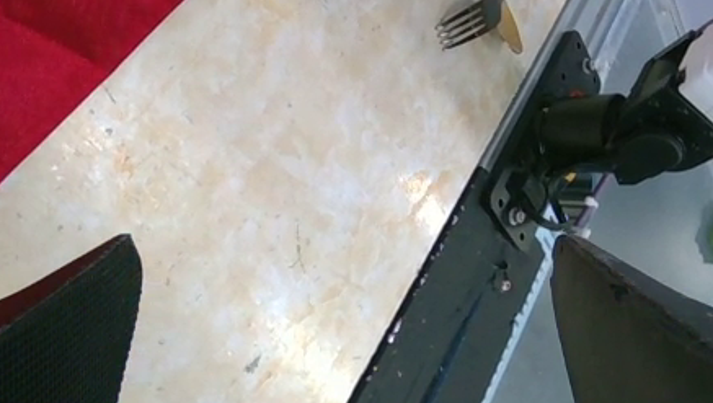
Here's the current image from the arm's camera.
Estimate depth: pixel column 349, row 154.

17 in

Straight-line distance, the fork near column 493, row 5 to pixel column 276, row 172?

9 in

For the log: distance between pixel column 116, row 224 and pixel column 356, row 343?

7 in

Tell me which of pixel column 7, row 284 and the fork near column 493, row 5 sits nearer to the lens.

pixel column 7, row 284

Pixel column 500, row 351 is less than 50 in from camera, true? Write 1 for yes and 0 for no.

1

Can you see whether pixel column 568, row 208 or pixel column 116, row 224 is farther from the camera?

pixel column 568, row 208

